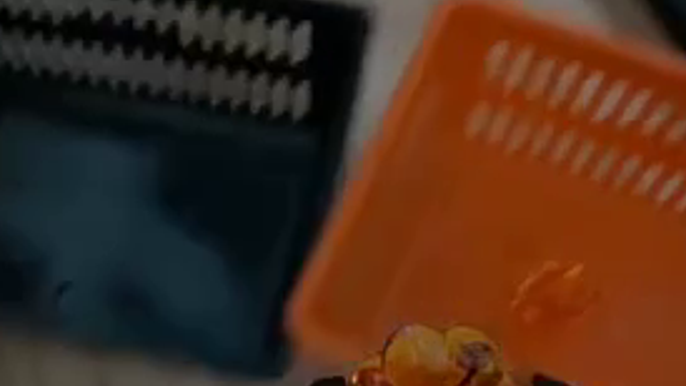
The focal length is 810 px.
Pick the farther one: the surface at [524, 181] or the surface at [451, 8].
A. the surface at [524, 181] B. the surface at [451, 8]
Answer:
A.
The surface at [18, 101] is how far from the camera?
A. 29 cm B. 61 cm C. 13 cm D. 130 cm
Answer:
A.
How far off is the surface at [66, 154] from whoever took this picture?
A. 28 cm B. 57 cm
Answer:
A.
